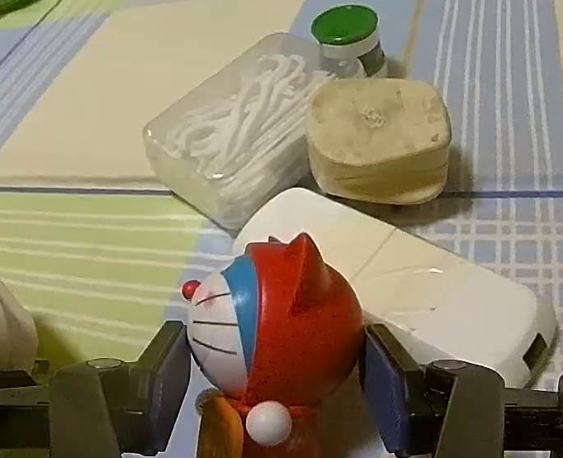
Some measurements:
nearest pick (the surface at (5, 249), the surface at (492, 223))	the surface at (492, 223)
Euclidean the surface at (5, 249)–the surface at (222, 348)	0.180 m
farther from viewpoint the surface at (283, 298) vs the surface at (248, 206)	the surface at (248, 206)
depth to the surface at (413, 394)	0.100 m
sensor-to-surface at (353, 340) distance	0.131 m
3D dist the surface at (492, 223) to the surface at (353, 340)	0.104 m
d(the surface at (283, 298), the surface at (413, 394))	0.036 m
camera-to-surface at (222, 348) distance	0.128 m
